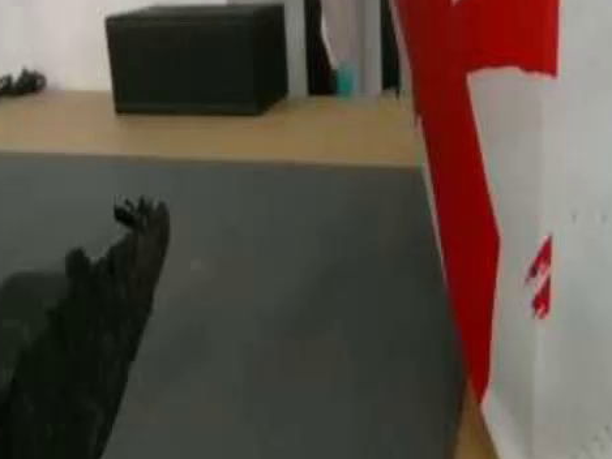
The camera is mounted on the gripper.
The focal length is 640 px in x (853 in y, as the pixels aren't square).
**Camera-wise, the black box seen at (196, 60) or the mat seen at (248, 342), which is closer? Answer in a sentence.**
Measured from the camera, the closer of the black box seen at (196, 60) and the mat seen at (248, 342) is the mat.

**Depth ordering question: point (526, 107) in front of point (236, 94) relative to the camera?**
Yes

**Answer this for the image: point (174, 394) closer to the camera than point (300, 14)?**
Yes

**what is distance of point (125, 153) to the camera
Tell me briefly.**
Point (125, 153) sits 73.4 cm from the camera.

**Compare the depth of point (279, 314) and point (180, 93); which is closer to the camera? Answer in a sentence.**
Of the two, point (279, 314) and point (180, 93), the one nearest the camera is point (279, 314).

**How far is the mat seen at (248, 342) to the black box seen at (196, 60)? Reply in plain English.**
Straight-line distance, the mat seen at (248, 342) to the black box seen at (196, 60): 47.1 cm.

